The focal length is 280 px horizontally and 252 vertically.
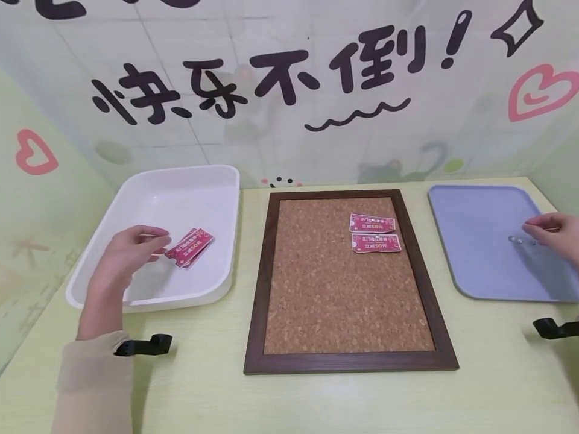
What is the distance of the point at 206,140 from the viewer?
0.59 meters

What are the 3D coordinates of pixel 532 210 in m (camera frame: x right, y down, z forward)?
(0.505, -0.014, 0.531)

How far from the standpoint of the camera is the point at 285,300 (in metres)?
0.46

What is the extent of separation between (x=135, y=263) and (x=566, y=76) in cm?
76.1

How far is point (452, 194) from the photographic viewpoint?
1.908ft

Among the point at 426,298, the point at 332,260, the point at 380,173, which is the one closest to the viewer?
the point at 426,298

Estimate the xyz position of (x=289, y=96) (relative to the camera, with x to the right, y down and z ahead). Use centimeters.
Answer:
(0.2, -23.3, 48.8)

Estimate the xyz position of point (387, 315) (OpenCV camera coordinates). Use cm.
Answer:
(15.4, 17.1, 42.5)

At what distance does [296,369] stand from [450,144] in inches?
21.21

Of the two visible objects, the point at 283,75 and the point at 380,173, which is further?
the point at 380,173

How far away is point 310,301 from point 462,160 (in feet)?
1.53

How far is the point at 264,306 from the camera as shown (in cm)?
46.1

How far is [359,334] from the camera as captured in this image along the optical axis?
41.2 cm

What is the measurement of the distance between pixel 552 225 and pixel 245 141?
0.58 m

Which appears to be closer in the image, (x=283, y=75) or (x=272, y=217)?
(x=283, y=75)

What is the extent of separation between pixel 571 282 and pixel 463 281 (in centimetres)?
17.7

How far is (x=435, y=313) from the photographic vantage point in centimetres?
41.6

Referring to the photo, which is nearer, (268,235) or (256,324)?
(256,324)

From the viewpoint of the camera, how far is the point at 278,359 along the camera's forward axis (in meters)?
0.40

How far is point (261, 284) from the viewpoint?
1.605 ft

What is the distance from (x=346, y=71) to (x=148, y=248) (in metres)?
0.43

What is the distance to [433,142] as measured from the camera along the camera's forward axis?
548 mm

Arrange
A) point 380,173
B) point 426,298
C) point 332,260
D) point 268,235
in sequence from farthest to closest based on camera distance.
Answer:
point 380,173
point 268,235
point 332,260
point 426,298
